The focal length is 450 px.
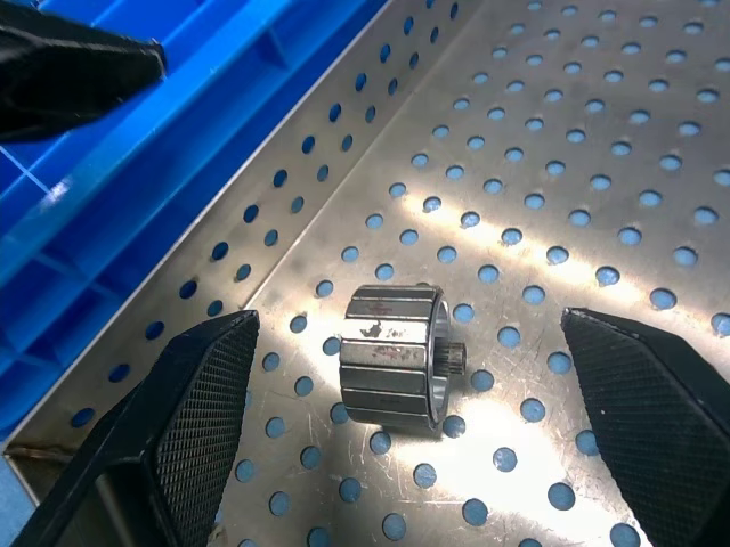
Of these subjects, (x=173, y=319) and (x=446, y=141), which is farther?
(x=446, y=141)

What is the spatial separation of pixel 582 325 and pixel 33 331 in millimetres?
141

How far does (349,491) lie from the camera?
0.124 meters

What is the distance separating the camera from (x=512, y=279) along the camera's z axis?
0.140m

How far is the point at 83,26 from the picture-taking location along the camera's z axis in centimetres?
9.1

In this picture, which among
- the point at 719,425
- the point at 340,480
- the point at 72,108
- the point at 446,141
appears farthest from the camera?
the point at 446,141

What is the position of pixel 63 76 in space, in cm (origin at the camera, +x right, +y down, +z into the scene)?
(-6.0, -4.0, 9.1)

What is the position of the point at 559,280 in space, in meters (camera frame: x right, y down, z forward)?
(0.062, 0.002, 0.137)

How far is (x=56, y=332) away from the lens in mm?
133

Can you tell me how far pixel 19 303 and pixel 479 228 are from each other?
13.7 centimetres

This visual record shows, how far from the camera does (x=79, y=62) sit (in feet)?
0.296

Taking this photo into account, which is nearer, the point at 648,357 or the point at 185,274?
the point at 648,357

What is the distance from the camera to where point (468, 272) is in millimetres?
145

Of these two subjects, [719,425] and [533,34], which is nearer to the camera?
[719,425]

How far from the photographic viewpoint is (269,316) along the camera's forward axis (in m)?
0.155

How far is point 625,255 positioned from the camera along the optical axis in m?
0.136

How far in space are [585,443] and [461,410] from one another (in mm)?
32

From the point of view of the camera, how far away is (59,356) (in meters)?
0.136

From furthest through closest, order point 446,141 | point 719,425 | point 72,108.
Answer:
point 446,141
point 72,108
point 719,425

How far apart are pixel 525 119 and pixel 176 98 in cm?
12.2

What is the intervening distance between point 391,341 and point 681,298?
0.087 metres

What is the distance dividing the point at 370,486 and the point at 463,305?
5.9 centimetres

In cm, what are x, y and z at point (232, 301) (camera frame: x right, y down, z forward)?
(-4.2, 1.0, 15.4)
